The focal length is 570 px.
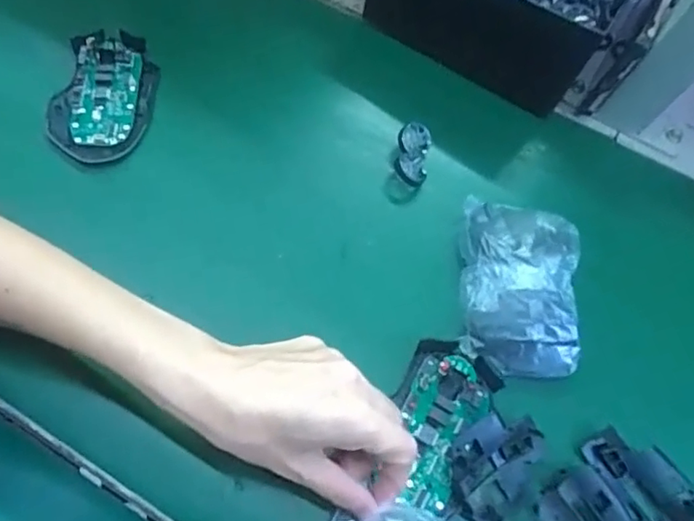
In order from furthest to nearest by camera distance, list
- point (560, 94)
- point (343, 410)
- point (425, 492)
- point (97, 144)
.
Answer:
1. point (560, 94)
2. point (97, 144)
3. point (425, 492)
4. point (343, 410)

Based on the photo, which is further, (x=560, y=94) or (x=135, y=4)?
(x=135, y=4)

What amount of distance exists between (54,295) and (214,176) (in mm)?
184

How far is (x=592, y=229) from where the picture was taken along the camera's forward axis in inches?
19.99

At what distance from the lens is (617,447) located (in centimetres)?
36.8

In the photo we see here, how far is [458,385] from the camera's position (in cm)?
36.9

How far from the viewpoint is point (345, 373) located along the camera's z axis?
0.980 feet

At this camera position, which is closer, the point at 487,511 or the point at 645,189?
the point at 487,511

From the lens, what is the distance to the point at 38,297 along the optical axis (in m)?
0.272

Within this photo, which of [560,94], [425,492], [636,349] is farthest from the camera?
[636,349]

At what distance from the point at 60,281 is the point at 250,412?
0.116 meters

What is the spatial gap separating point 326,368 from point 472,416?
4.35 inches

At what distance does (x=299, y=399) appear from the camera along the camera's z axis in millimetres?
285

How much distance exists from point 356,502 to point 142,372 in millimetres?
129

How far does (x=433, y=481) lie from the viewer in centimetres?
34.4

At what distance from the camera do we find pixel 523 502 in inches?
13.99

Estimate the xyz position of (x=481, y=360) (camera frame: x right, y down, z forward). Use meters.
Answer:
(0.083, 0.062, 0.374)

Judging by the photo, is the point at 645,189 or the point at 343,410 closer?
the point at 343,410

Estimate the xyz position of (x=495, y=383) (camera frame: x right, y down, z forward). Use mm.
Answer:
(91, 76, 373)

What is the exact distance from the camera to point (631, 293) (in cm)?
51.2

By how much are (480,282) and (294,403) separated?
16.4cm

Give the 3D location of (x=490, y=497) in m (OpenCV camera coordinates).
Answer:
(0.082, 0.137, 0.353)

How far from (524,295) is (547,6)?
20.8cm
